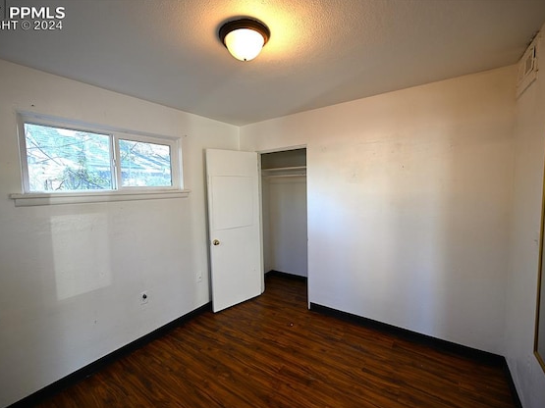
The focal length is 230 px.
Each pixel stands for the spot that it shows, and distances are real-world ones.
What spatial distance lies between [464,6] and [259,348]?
275 cm

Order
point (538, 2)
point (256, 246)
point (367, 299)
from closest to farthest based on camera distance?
point (538, 2)
point (367, 299)
point (256, 246)

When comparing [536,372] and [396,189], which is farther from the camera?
[396,189]

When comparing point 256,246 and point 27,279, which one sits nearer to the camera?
point 27,279

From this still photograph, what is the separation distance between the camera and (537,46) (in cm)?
147

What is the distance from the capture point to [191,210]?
2.70 metres

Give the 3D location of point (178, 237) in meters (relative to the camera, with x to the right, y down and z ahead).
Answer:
(-1.08, 0.38, 2.54)

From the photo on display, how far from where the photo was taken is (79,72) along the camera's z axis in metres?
1.61

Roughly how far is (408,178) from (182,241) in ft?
7.95

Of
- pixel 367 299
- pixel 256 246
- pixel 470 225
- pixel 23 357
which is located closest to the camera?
pixel 23 357

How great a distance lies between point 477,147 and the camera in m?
2.00

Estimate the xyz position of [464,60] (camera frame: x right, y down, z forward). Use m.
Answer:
(1.36, -1.03, 1.77)

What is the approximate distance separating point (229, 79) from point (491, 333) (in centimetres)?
298

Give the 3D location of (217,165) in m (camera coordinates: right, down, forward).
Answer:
(-0.70, -0.48, 2.83)

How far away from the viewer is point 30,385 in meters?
1.51

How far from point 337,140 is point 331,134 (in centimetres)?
10

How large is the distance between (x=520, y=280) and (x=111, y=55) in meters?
3.10

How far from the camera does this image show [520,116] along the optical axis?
1.78m

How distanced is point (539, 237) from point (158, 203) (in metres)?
2.86

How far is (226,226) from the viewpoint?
2.91 metres

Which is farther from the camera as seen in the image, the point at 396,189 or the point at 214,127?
the point at 214,127

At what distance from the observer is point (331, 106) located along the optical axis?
2621mm

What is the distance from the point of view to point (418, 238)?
2.26 meters
